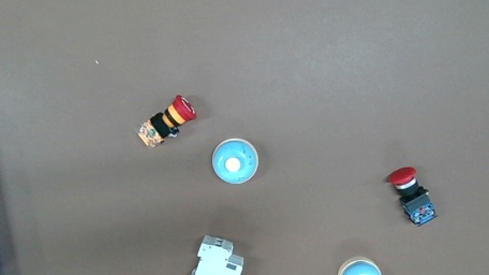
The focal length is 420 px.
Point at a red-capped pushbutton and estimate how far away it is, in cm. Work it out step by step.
Location: (403, 176)
Opposite edges: (388, 180), (415, 173)
Size in pixels = sqrt((415 - 388)**2 + (180 - 173)**2) = 28 px
True size ~ 3.7 cm
Depth = focal length * true size / size in pixels = 420 * 3.7 / 28 = 55.5 cm
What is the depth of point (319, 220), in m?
0.604
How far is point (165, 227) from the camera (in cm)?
60.5
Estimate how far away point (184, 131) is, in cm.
58.2
